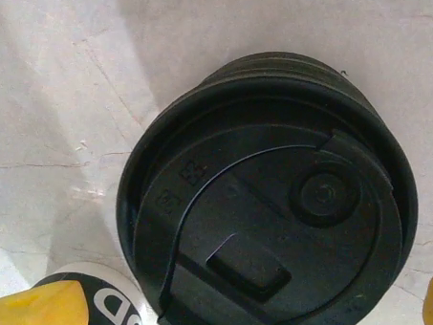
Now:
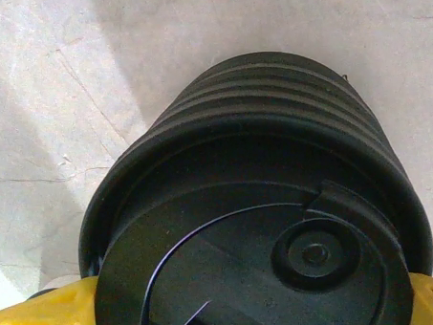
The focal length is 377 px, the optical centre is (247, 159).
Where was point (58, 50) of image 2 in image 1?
[85, 40]
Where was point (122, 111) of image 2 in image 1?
[140, 99]
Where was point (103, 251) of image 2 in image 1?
[138, 201]
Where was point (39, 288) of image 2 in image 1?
[47, 274]
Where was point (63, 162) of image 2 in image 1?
[80, 147]
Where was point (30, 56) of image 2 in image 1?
[57, 45]
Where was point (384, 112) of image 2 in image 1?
[382, 102]
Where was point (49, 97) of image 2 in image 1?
[72, 85]
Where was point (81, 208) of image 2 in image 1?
[93, 194]
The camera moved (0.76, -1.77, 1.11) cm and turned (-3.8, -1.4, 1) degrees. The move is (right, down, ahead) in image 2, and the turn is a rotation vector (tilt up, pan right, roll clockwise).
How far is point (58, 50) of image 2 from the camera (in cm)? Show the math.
Same point in image 1: (85, 40)
Lens distortion: small
With the camera's turn undone = (85, 40) rotated by (3.8, 1.4, -1) degrees = (90, 16)
Parallax in y = 16 - 50 = -34 px
Pixels from centre = 16 - 159 = -143 px
Depth = (focal length * move down - pixels from centre * move ahead) / parallax = (377 * (-1.77) - (-143) * 1.11) / (-34) = (-667.29 - (-158.73)) / (-34) = -508.56 / (-34) = 15.0 cm
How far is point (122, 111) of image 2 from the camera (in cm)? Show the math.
Same point in image 1: (140, 99)
Lens distortion: small
With the camera's turn undone = (140, 99) rotated by (3.8, 1.4, -1) degrees = (147, 75)
Parallax in y = 75 - 111 = -36 px
Pixels from centre = 75 - 159 = -84 px
Depth = (focal length * move down - pixels from centre * move ahead) / parallax = (377 * (-1.77) - (-84) * 1.11) / (-36) = (-667.29 - (-93.24)) / (-36) = -574.05 / (-36) = 15.9 cm
